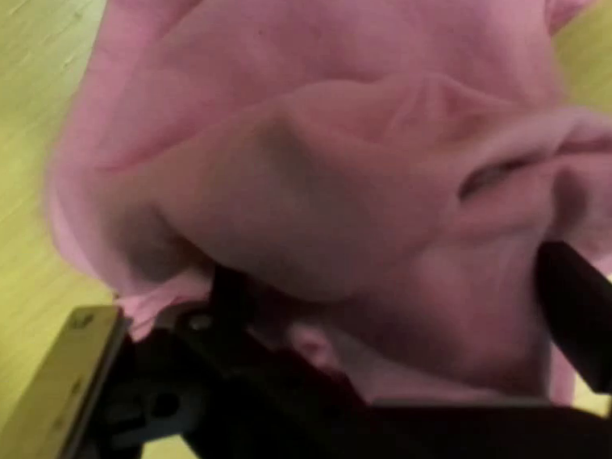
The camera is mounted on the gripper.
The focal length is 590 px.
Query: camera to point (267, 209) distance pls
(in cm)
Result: 14.0 centimetres.
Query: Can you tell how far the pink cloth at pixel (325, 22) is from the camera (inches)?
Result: 6.5 inches.
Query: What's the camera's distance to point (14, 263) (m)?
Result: 0.203 metres.
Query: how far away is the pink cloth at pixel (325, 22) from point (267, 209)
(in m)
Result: 0.061 metres.
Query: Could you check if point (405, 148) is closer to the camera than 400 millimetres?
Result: Yes.
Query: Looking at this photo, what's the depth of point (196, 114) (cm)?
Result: 16.8 centimetres.
